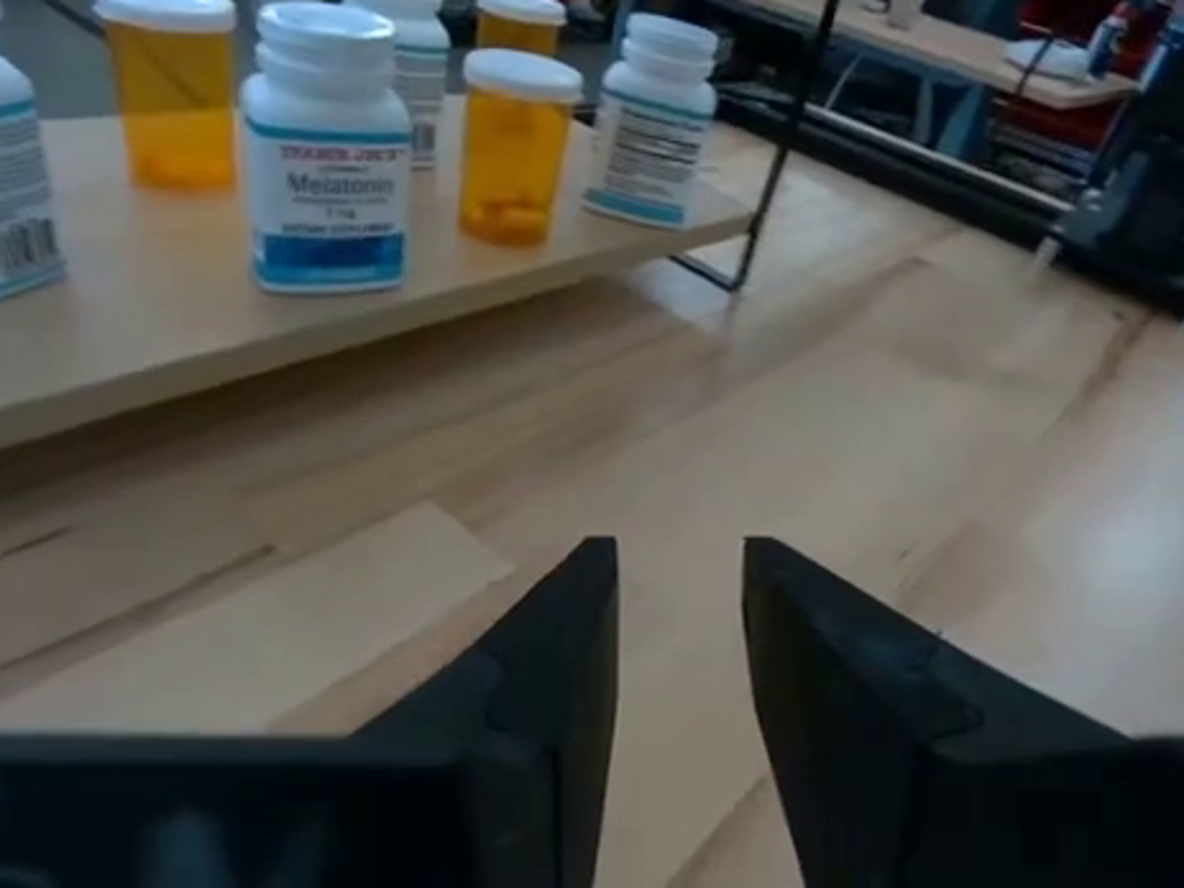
Determine the physical width of the white-capped white bottle at (655, 106).
A: 0.051 m
B: 0.025 m
C: 0.102 m
D: 0.206 m
Answer:
A
Looking at this picture, how long is the white-capped white bottle at (655, 106)?
A: 0.043 m
B: 0.021 m
C: 0.086 m
D: 0.011 m
Answer:
C
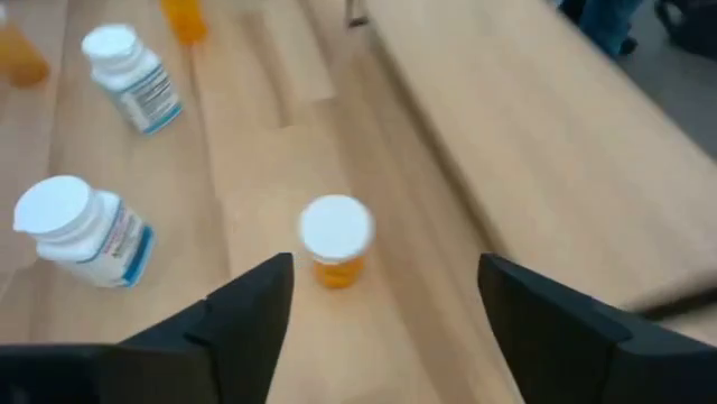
Determine the physical width of the white bottle at (87, 230).
A: 0.094 m
B: 0.015 m
C: 0.028 m
D: 0.051 m
Answer:
D
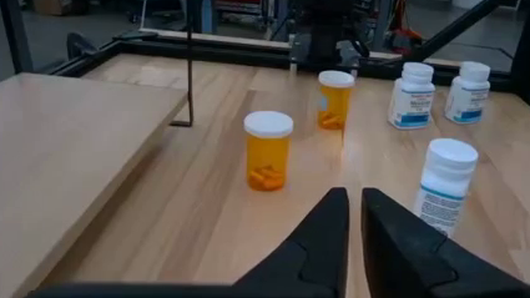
Determine the physical width of the white medicine bottle at (414, 90).
A: 0.031 m
B: 0.051 m
Answer:
B
